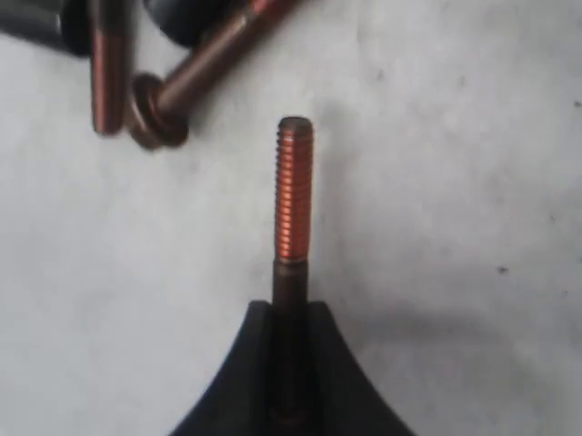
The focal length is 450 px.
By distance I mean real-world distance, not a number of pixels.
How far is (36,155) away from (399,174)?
0.121 metres

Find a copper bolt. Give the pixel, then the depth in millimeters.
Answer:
[295,195], 102 millimeters

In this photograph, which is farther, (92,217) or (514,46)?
(92,217)

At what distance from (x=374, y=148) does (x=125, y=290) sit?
0.324ft

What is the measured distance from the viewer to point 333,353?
0.308 feet

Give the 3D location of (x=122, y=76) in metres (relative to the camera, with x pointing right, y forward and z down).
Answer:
(-0.051, 0.134, -0.036)

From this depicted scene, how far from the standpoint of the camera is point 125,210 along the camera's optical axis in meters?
0.144

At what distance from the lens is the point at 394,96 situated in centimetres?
10.6

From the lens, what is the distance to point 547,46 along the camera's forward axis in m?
0.095

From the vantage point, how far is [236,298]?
0.141 m

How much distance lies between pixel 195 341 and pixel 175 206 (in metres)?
0.048

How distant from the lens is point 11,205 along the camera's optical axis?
0.162 m

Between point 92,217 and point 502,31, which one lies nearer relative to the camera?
point 502,31

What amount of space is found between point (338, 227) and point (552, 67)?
0.199ft

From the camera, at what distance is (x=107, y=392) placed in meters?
0.178

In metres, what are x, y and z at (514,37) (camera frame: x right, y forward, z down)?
(0.046, 0.097, -0.034)

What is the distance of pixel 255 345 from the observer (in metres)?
0.095
